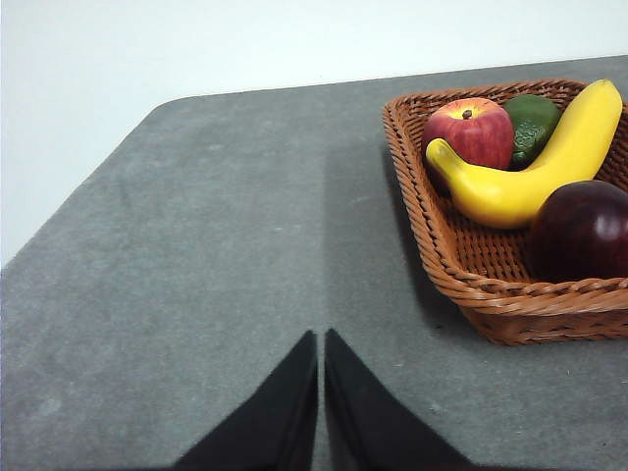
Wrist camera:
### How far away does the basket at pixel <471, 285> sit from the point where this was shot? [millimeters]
The camera is separated from the basket at pixel <471, 285> by 210 millimeters.

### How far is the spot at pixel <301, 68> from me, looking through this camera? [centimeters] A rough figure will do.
The distance between the lens and the spot at pixel <301, 68> is 68 centimeters.

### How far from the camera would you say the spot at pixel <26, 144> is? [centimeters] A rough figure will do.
The camera sees the spot at pixel <26, 144> at a depth of 74 centimeters.

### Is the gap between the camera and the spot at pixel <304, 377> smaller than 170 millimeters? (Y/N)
Y

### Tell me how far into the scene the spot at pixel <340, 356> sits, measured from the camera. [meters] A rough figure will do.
In camera coordinates, the spot at pixel <340, 356> has a depth of 0.10 meters.

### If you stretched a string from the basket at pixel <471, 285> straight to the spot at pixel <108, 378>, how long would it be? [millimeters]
distance from the basket at pixel <471, 285> to the spot at pixel <108, 378> is roughly 211 millimeters

